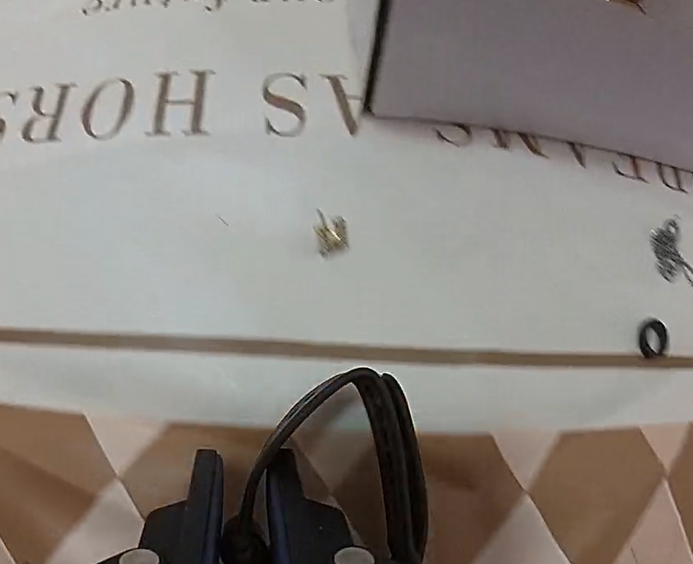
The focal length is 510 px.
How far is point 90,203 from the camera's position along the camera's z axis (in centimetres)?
15.0

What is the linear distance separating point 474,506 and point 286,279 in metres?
0.088

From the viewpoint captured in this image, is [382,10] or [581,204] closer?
[382,10]

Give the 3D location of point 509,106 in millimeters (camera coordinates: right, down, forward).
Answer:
(61, -63, 168)

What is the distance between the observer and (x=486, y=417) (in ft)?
0.472

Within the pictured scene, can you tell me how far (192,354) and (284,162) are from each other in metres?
0.069

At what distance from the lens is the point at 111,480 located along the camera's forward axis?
0.124m

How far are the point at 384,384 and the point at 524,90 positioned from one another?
11.1 centimetres

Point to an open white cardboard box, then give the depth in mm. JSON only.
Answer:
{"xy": [549, 13], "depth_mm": 125}

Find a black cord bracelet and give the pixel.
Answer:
(389,432)

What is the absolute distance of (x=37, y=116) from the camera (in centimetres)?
15.9

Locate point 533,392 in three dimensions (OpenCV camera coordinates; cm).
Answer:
(6.0, 3.3, 14.8)

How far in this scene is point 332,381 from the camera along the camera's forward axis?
0.435 ft

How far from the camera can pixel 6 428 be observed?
12.3 cm

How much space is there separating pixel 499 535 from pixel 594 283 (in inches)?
3.52

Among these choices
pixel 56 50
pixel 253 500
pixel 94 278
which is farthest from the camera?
pixel 56 50

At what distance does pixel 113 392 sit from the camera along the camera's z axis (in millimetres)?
132

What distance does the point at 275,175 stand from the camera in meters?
0.160
